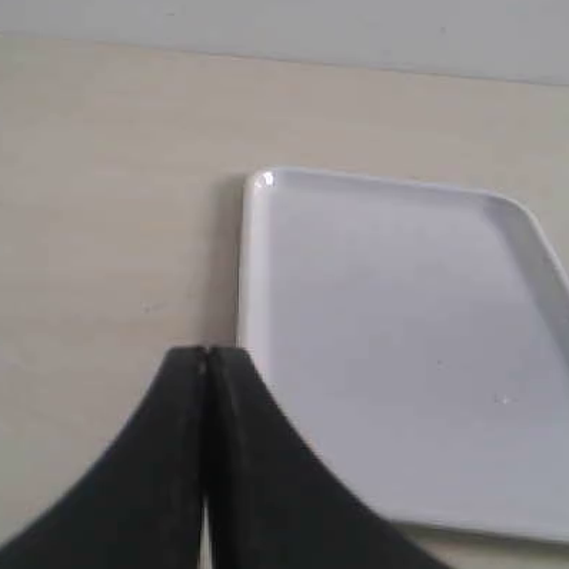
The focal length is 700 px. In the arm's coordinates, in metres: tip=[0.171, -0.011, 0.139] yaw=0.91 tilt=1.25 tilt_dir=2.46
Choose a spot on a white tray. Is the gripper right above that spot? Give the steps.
White tray: at (423, 346)
Going straight down, the gripper lands: below the picture
Gap right in the picture ≈ 0.130 m
Gap up in the picture ≈ 0.175 m
Picture right, in the arm's axes = (cos(yaw), sin(yaw)) = (cos(0.91), sin(0.91)) = (0.614, 0.790)
Picture up, in the arm's axes = (-sin(yaw), cos(yaw)) = (-0.790, 0.614)
Move = gap right · picture right + gap up · picture up = 0.130 · (0.614, 0.790) + 0.175 · (-0.790, 0.614) = (-0.058, 0.210) m
New position = tip + move = (0.171, -0.011) + (-0.058, 0.210) = (0.113, 0.199) m
Distance to move = √((-0.058)² + 0.210²) = 0.218 m
Lined up (within 0.02 m)? 0.218 ≥ 0.02, so no
